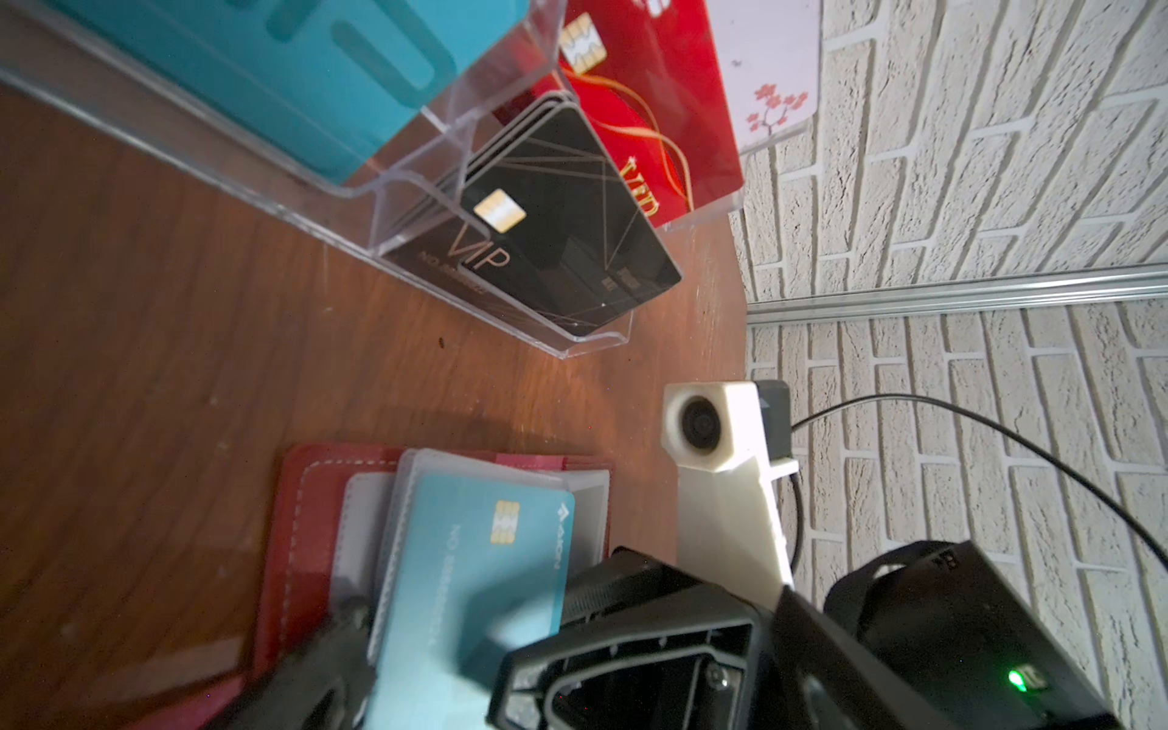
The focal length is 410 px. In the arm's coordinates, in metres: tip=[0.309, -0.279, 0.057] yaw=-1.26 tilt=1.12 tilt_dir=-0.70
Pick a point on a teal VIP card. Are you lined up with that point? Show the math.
Teal VIP card: pixel (480, 576)
Spot straight below the gripper: (473, 588)
Offset right in the image ~ 0.003 m
Offset up in the image ~ 0.002 m
Image right, in the arm's axes = (cos(yaw), sin(yaw)) = (cos(-1.26), sin(-1.26)) = (0.306, -0.952)
Image up, in the arm's axes = (-sin(yaw), cos(yaw)) = (0.952, 0.306)
Move = offset right * image right + offset up * image up = 0.003 * (0.306, -0.952) + 0.002 * (0.952, 0.306) = (0.003, -0.002) m
Goal = tip + move = (0.309, -0.279) + (0.003, -0.002) = (0.312, -0.281) m
Length of the move = sqrt(0.003**2 + (-0.002)**2) = 0.004 m
Lined up (within 0.02 m)? 0.004 < 0.02, so yes
